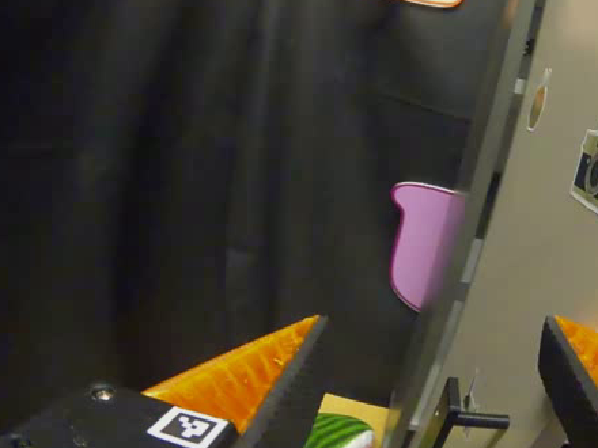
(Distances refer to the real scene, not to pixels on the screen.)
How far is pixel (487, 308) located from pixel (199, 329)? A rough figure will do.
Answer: Roughly 24in
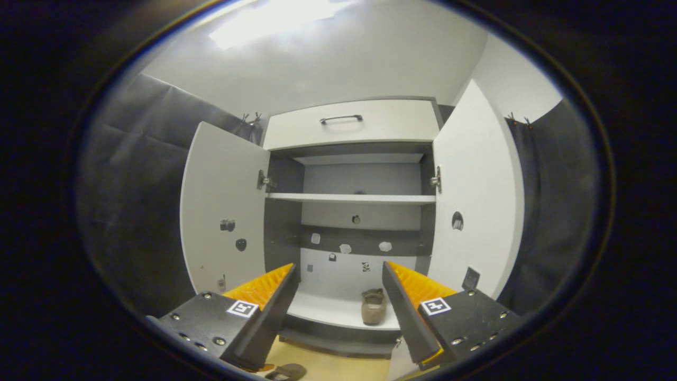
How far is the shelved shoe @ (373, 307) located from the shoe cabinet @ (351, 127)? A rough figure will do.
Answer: Roughly 24in
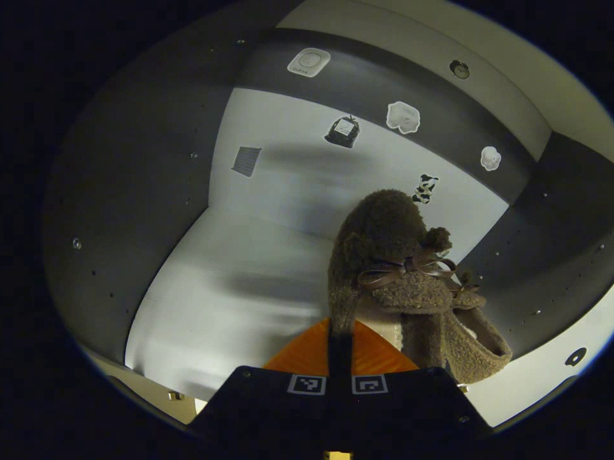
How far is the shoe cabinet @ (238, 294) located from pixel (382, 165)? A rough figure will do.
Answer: Roughly 9in
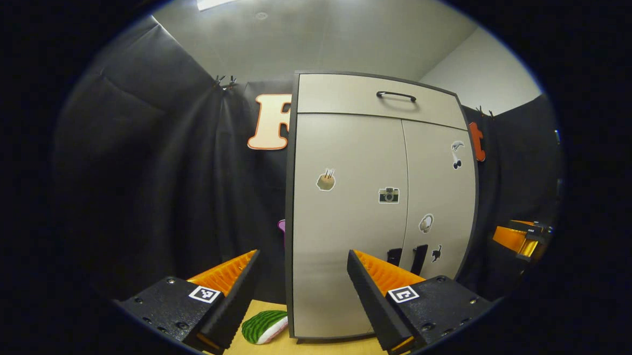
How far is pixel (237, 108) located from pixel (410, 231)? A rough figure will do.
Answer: Roughly 38in
